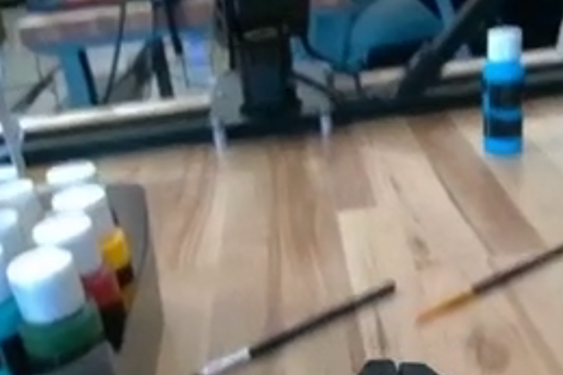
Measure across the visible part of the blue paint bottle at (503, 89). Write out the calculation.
Actual size ~ 10.5 cm
Endpoints: (503, 27), (503, 154)
Size in pixels = 154 - 27 = 127 px
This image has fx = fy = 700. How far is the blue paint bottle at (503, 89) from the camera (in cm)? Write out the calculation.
Depth = focal length * actual size / size in pixels = 700 * 10.5 / 127 = 57.9 cm
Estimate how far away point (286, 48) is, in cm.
69.6
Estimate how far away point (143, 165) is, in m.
0.68
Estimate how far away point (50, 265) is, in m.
0.29
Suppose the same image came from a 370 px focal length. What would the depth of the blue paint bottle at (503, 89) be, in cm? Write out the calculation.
Depth = focal length * actual size / size in pixels = 370 * 10.5 / 127 = 30.6 cm
